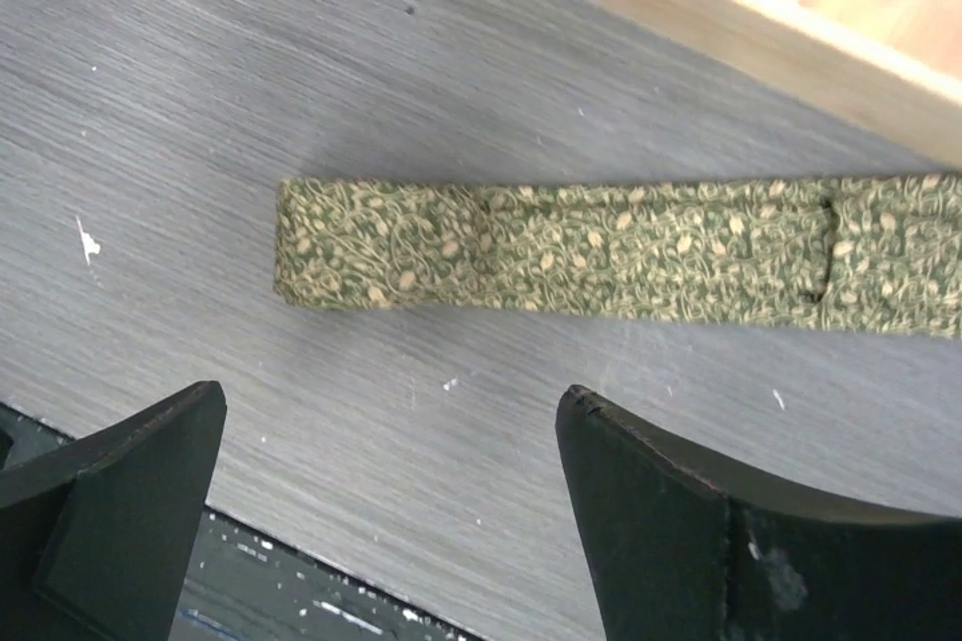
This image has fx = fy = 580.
I need the approach-axis distance from the fingertips to the wooden tray seen at (865, 56). I need it in cm. Number only.
Answer:
11.1
What side-to-side motion aligns the claw with the wooden tray seen at (865, 56)? I need it in cm.
Answer:
right 16.1
